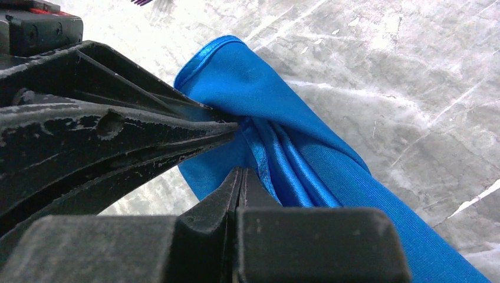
### lateral delta fingertips to the cloth at (313, 172)
I need it in centimetres.
3.5 centimetres to the right

